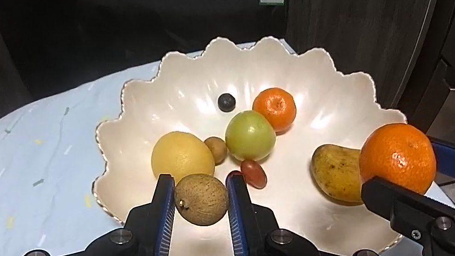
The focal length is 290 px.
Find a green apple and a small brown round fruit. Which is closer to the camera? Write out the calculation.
Green apple: pixel (249, 135), depth: about 25.7 cm
Small brown round fruit: pixel (200, 193), depth: about 10.7 cm
Comparison: 10.7 < 25.7
Answer: small brown round fruit
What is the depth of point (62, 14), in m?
0.48
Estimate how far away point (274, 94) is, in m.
0.29
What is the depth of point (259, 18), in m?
0.48
